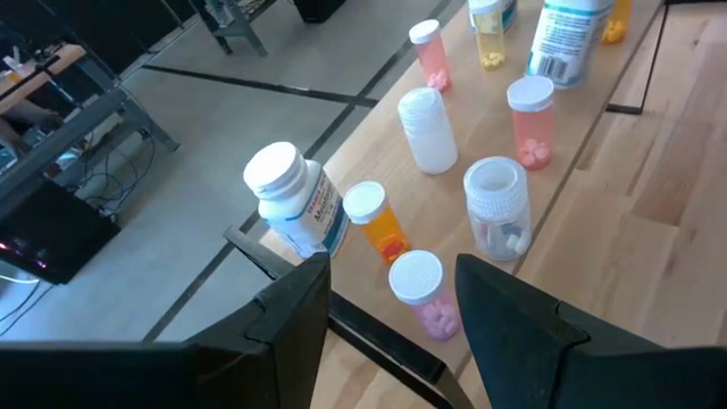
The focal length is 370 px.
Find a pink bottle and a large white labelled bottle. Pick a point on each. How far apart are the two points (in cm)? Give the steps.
Pink bottle: pixel (531, 90), depth ≈ 22.7 cm
Large white labelled bottle: pixel (301, 211), depth ≈ 24.2 cm
Difference across the image ≈ 16.3 cm
Depth difference = 24.2 − 22.7 = 1.5 cm
Straight-line distance = √(difference across the image² + depth difference²) = √(16.3² + 1.5²) = 16.4 cm
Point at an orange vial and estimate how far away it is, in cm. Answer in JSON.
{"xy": [367, 208], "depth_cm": 21.3}
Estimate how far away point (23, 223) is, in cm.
204.2
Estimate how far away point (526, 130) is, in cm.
24.2
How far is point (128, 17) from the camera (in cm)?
389.7
